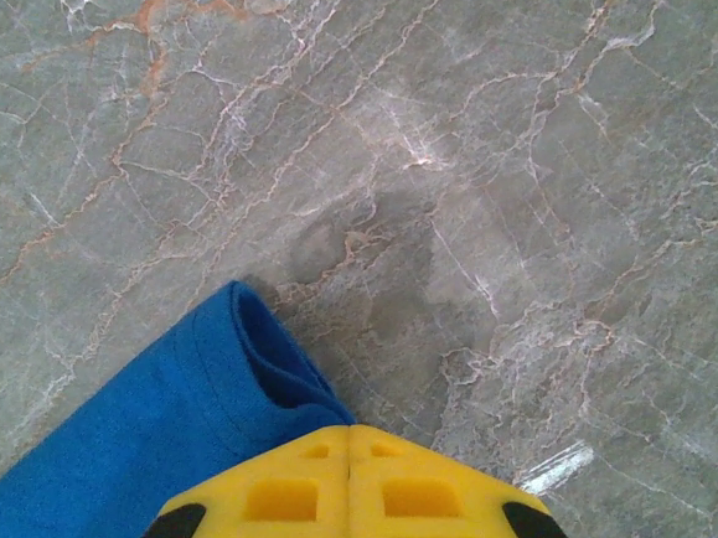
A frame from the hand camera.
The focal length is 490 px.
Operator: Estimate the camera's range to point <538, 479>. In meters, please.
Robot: ~0.135 m
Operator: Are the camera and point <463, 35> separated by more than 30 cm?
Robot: No
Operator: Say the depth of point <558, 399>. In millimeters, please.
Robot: ~133 mm
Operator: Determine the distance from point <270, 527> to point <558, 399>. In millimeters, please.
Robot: ~99 mm
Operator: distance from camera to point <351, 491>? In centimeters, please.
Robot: ~6.7 cm
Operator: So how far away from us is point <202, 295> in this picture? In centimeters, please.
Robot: ~13.4 cm
